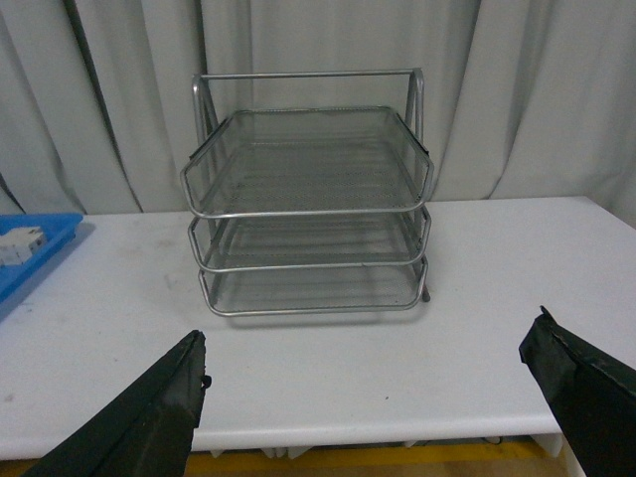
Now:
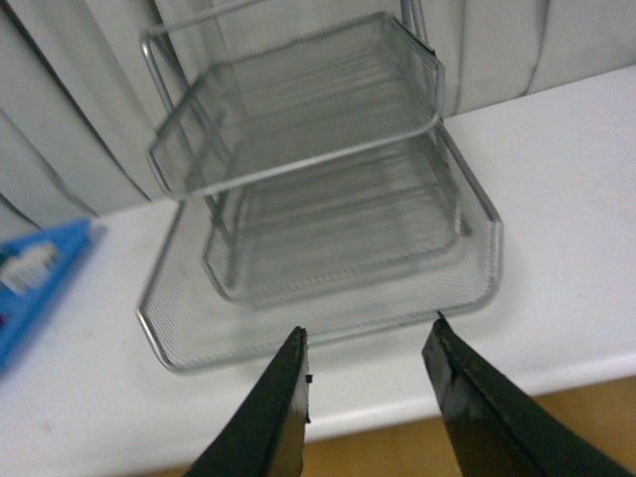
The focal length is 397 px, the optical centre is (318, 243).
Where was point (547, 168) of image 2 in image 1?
[496, 260]
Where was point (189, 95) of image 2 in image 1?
[217, 132]
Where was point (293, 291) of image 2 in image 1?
[269, 318]
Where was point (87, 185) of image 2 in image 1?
[92, 183]
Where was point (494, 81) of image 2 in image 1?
[465, 182]
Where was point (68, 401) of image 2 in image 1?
[32, 378]
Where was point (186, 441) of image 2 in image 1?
hidden
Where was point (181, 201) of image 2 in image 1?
[196, 218]
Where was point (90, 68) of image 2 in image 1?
[133, 86]
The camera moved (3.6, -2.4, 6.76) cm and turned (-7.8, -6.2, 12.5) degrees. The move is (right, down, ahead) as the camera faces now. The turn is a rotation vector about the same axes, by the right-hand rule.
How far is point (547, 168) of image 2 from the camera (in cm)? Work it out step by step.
In image 1: (496, 260)
Lens distortion: small
With the camera's turn undone = (496, 260) rotated by (7.8, 6.2, -12.5) degrees = (546, 159)
Disparity in y = 159 − 168 = -9 px, too small to triangulate
Depth ≈ 50.3 cm
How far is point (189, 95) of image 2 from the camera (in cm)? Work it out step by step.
In image 1: (217, 132)
Lens distortion: small
With the camera's turn undone = (217, 132) rotated by (7.8, 6.2, -12.5) degrees = (230, 96)
Disparity in x = 230 − 189 = 41 px
Pixels from centre = 230 − 318 = -88 px
Depth = (focal length × move right − pixels from centre × move ahead) ÷ disparity = (397 × 3.6 − (-88) × 6.76) ÷ 41 = (1429.2 − (-594.88)) ÷ 41 = 2024.08 ÷ 41 = 49.4 cm
